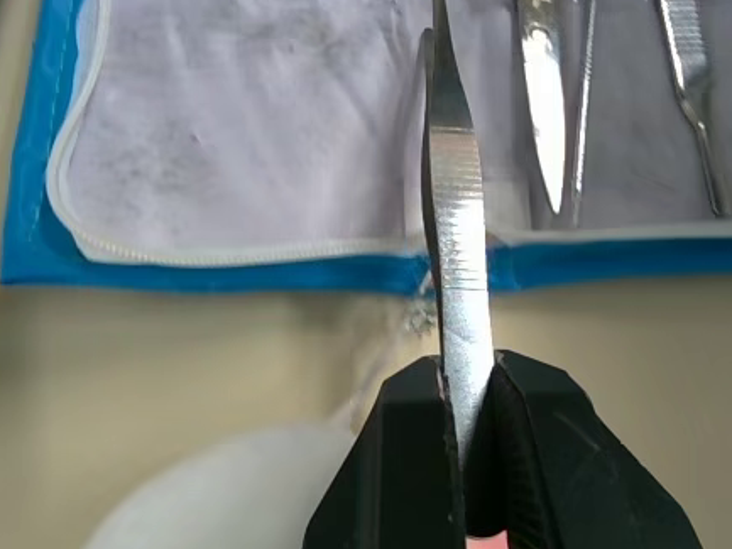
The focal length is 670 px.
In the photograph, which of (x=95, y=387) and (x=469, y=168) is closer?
(x=469, y=168)

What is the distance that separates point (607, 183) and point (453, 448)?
9.1 centimetres

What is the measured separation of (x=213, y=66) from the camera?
15.4cm

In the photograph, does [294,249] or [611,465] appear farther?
[294,249]

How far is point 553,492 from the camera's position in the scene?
0.06m

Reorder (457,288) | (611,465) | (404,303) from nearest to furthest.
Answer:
(611,465) → (457,288) → (404,303)

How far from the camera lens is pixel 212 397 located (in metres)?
0.13

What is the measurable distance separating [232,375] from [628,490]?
0.290 ft

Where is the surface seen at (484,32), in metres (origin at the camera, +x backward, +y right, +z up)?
(-0.155, 0.028, 0.056)

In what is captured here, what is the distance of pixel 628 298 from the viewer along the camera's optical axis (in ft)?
0.44

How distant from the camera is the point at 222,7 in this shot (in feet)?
0.52

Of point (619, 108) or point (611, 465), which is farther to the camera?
point (619, 108)

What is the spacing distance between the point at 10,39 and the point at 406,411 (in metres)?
0.15

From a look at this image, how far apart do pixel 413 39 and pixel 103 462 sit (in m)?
0.11

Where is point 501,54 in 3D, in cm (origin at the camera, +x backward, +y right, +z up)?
(-15.3, 3.1, 5.0)

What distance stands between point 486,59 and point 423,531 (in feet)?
0.39

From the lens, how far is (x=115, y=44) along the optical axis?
157mm

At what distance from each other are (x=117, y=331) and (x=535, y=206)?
0.09m

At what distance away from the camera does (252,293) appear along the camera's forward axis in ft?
0.45

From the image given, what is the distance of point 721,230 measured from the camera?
0.14m

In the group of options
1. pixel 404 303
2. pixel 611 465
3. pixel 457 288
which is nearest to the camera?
pixel 611 465

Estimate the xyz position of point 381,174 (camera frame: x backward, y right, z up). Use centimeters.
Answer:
(-14.2, 0.3, 2.1)

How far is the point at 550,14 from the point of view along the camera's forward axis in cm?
15.7
